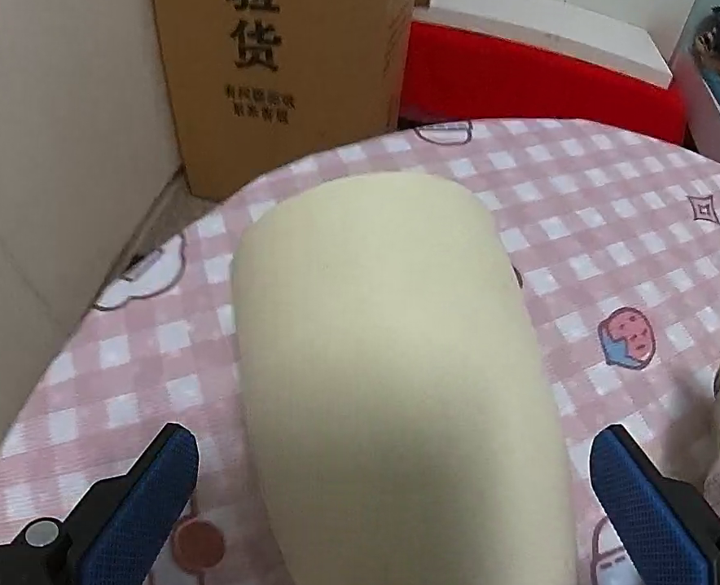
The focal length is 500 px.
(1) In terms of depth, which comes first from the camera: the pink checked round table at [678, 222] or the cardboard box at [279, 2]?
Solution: The pink checked round table.
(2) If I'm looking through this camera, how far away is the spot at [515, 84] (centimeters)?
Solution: 108.2 centimeters.
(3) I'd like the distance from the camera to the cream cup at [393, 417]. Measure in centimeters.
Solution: 9.1 centimeters.
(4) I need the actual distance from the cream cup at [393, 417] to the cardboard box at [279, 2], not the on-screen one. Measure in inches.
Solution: 32.4 inches.
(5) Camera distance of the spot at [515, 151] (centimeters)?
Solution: 24.8 centimeters.
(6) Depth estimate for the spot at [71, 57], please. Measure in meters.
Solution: 0.641 meters.
